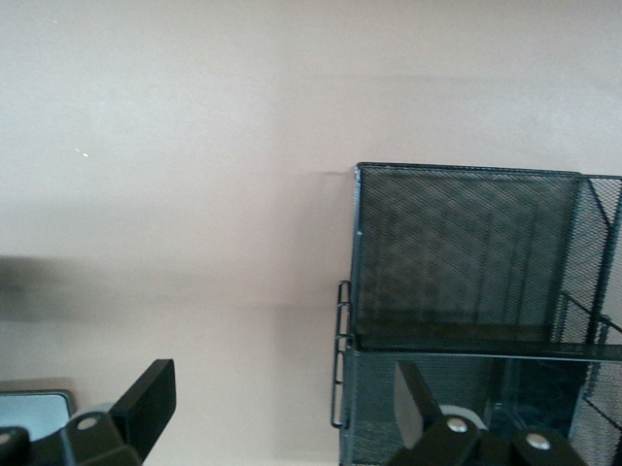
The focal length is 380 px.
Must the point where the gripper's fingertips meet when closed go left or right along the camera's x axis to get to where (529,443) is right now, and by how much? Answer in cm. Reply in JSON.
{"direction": "right", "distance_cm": 6.7}

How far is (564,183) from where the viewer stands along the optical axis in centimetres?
39.8

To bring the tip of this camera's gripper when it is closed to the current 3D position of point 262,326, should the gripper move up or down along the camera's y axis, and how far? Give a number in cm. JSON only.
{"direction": "down", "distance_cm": 5.0}

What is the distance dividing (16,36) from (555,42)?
1.814 ft

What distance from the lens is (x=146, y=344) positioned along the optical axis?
18.04 inches

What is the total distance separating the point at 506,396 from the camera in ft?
1.441

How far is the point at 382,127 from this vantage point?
396mm

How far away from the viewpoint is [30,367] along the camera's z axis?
471mm

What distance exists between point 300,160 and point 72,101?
0.834 feet

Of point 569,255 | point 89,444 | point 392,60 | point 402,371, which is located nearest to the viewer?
point 89,444

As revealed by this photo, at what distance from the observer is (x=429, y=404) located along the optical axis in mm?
118

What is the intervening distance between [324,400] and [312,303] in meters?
0.130

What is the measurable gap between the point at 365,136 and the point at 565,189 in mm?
221

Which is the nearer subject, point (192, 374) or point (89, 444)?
point (89, 444)

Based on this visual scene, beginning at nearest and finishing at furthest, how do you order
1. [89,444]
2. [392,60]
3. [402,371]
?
[89,444] → [402,371] → [392,60]

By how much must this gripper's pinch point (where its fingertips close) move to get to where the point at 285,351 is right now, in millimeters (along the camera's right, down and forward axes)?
(-23, 82, 291)

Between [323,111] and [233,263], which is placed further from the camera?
[233,263]

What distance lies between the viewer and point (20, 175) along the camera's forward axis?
420 mm

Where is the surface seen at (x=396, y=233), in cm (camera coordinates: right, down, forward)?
(9.1, -0.1, 41.6)

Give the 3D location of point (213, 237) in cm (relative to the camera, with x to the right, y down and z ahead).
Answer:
(-11.4, 0.3, 42.7)

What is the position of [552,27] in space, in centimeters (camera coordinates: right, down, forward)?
(23.8, -20.6, 37.1)

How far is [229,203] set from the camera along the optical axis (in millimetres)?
418

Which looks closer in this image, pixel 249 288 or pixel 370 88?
pixel 370 88

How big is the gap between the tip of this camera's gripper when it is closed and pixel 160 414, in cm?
5.3

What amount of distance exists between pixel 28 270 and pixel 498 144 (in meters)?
0.554

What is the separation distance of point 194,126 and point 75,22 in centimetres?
15.8

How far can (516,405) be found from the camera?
440 millimetres
